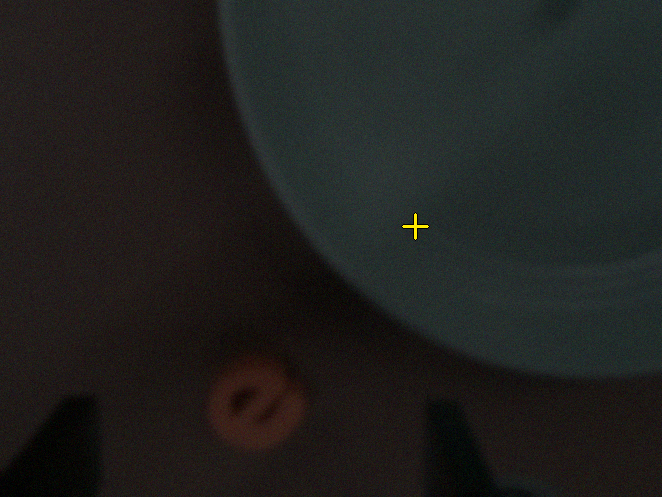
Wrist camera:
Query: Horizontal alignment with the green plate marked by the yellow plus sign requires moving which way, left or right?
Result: Should be right.
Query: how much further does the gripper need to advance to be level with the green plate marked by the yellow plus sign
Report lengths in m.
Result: 0.027 m along the approach axis.
